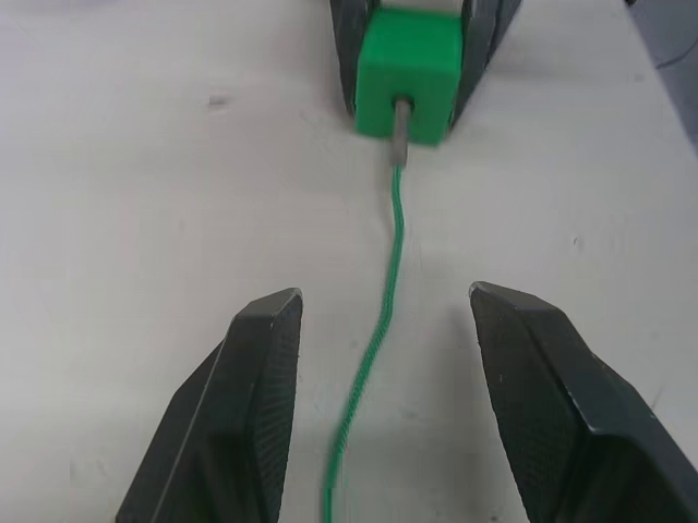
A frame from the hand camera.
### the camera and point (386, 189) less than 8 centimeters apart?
No

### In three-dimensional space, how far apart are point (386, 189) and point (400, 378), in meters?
0.057 meters

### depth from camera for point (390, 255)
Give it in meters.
0.117 meters

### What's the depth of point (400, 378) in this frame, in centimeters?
10.0 centimeters

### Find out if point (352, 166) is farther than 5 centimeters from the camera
Yes

